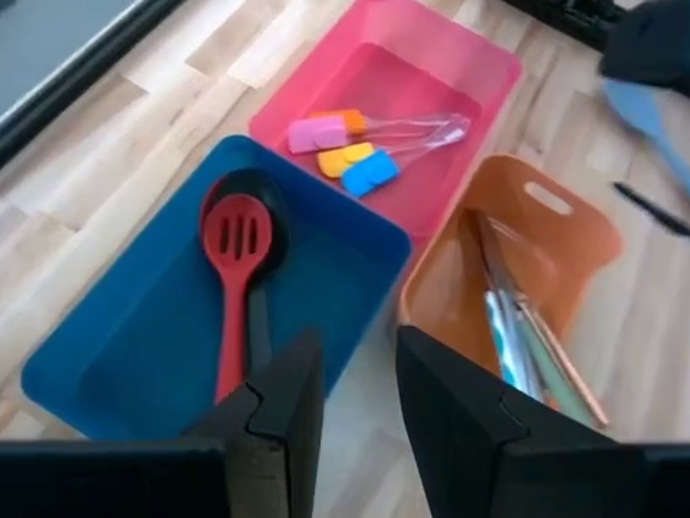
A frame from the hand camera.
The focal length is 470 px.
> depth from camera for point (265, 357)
0.331 metres
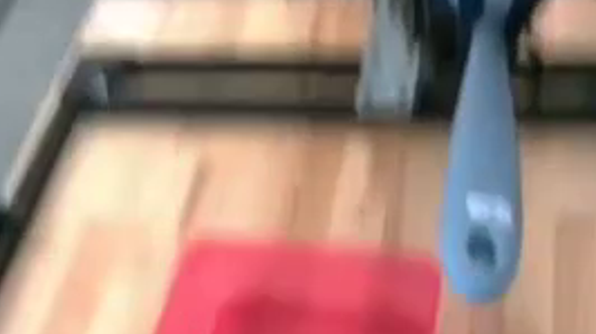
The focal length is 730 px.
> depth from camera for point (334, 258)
0.505 metres
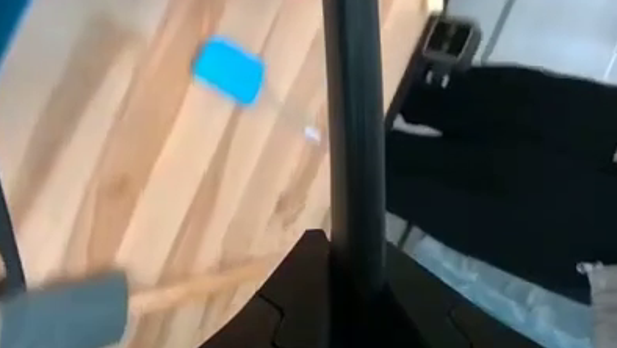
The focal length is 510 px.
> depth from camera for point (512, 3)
2.222 metres
